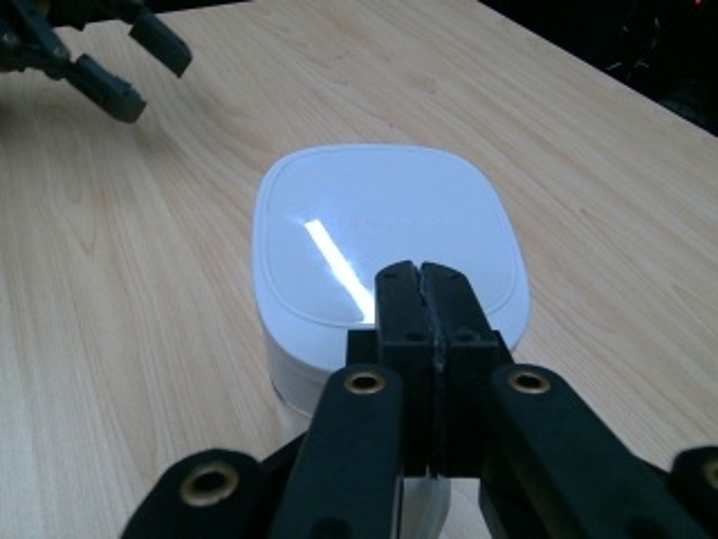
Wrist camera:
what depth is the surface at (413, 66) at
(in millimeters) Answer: Roughly 460 millimeters from the viewpoint.
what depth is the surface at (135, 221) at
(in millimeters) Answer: Roughly 303 millimeters from the viewpoint.
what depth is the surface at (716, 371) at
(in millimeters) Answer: Roughly 248 millimeters from the viewpoint.
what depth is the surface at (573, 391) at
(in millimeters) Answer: Roughly 66 millimeters from the viewpoint.
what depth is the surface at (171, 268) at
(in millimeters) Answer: Roughly 279 millimeters from the viewpoint.
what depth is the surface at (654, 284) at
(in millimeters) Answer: Roughly 288 millimeters from the viewpoint.
